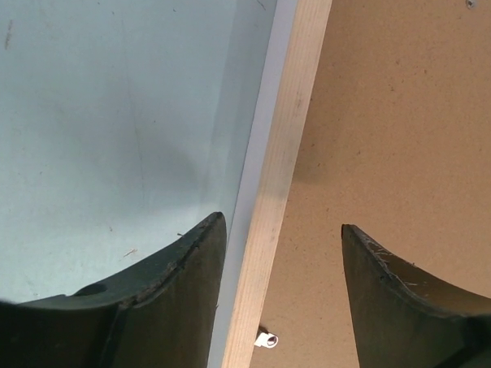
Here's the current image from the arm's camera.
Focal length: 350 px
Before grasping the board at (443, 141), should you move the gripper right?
yes
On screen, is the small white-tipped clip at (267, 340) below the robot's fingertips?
Yes.
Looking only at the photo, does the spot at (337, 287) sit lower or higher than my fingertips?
The spot at (337, 287) is lower in the photo.
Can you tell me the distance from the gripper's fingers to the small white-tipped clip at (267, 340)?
Looks like 2.8 in.
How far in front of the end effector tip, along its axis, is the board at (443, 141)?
It's 2.7 in.
